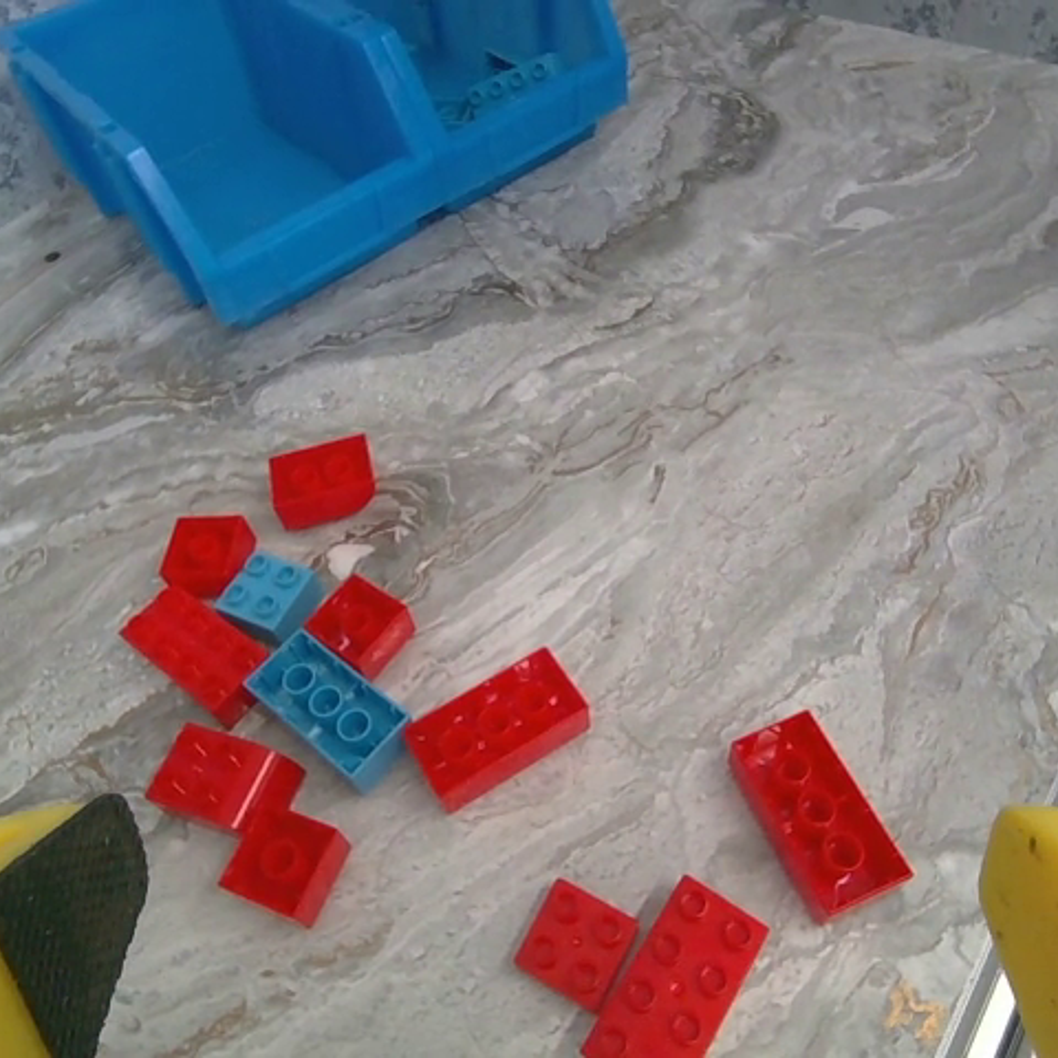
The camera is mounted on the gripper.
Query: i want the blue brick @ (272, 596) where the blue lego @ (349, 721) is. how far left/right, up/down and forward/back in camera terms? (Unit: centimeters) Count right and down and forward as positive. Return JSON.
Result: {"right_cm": 4.0, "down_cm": 4.5, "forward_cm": -3.4}
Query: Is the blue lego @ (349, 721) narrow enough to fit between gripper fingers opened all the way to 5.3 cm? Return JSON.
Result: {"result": true}
